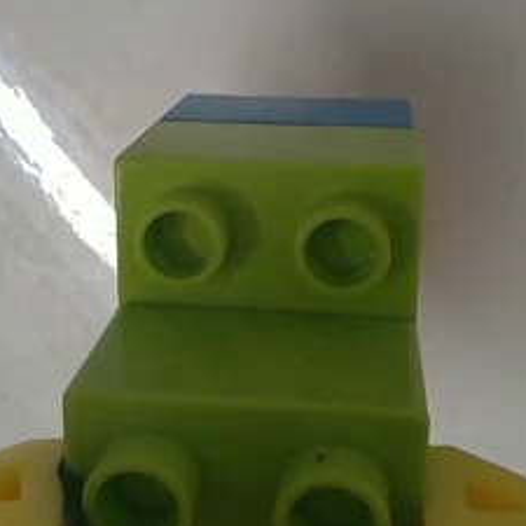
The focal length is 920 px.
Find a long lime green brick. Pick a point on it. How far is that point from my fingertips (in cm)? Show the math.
Where the fingertips would meet: at (247, 492), depth ≈ 9.4 cm
Long lime green brick: at (241, 216), depth ≈ 9.3 cm
Forward = object depth - fingertip depth = 9.3 - 9.4 = -0.1 cm
Right of the fingertips ≈ -0.1 cm
Down from the fingertips ≈ -2.8 cm
Distance = √(forward² + right² + down²) = √((-0.1)² + (-0.1)² + (-2.8)²) = 2.8 cm
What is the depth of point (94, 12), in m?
0.167
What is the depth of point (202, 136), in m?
0.101
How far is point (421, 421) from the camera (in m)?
0.079
